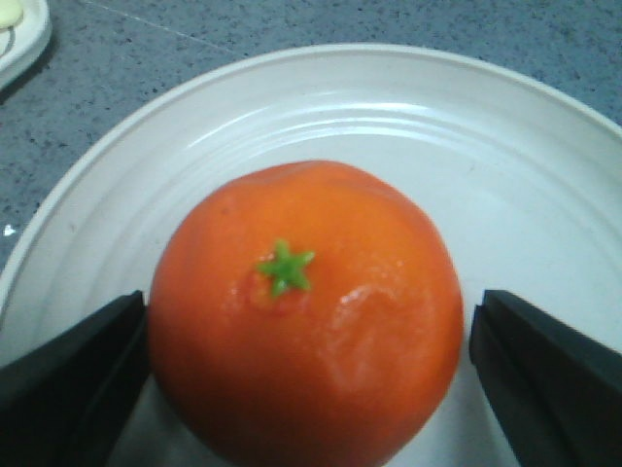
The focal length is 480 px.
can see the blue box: no
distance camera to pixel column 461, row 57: 17 cm
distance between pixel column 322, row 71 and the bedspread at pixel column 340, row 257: can't see any bedspread
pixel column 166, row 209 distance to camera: 15 cm
